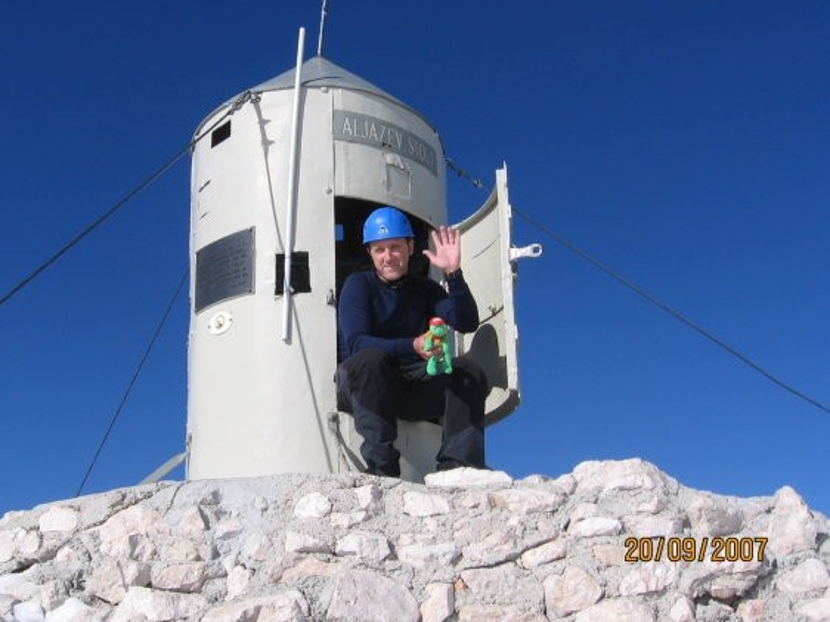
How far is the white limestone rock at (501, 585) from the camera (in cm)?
477.7
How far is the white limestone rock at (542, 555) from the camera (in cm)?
488.3
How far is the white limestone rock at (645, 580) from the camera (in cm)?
467.6
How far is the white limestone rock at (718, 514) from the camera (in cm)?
496.1
